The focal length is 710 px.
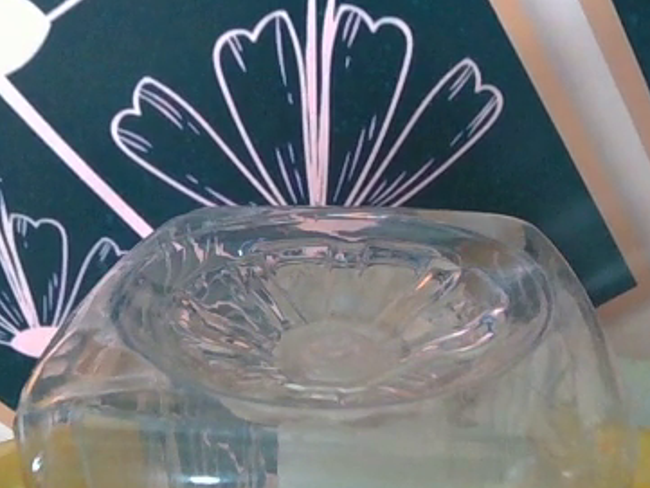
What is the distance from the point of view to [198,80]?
11.13 inches

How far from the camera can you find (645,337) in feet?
1.338

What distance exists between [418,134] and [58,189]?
0.520 feet

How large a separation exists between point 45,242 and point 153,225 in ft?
0.162

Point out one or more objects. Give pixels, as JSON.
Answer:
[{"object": "clear bottle", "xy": [328, 379]}]

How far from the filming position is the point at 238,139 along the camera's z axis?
0.986ft

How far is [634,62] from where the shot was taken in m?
0.304

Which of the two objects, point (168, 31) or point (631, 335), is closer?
point (168, 31)

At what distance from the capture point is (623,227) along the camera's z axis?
35.8 cm

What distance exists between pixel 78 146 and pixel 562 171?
218 mm

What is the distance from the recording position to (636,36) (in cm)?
29.7

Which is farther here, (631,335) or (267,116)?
(631,335)

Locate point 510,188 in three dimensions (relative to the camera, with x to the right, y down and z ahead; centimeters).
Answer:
(8.7, -2.7, 33.4)

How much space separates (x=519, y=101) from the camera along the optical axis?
0.308m

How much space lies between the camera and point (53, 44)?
266 mm

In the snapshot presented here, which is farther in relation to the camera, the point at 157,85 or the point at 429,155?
the point at 429,155

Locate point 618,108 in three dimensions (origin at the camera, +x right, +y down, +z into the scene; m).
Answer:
(0.131, -0.061, 0.316)

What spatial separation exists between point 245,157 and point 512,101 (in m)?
0.118
